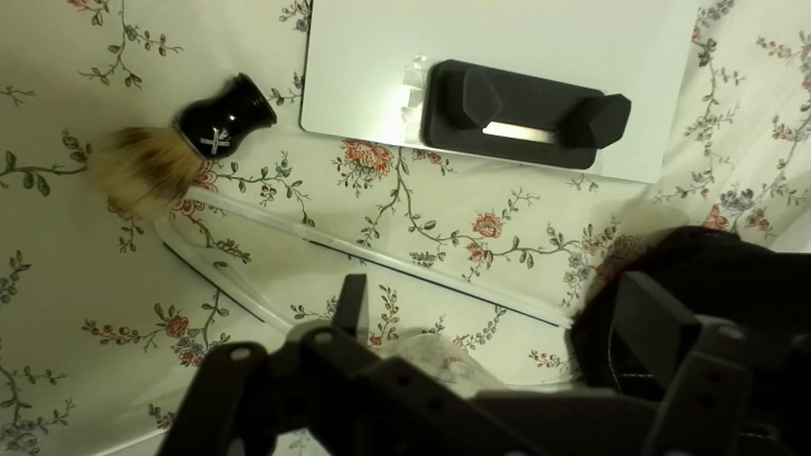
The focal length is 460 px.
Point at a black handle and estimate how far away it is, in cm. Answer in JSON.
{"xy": [538, 104], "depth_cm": 35.3}
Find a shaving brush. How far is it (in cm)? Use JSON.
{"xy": [184, 145], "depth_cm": 27.8}
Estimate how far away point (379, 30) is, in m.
0.32
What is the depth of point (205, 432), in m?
0.08
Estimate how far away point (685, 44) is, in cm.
38.5
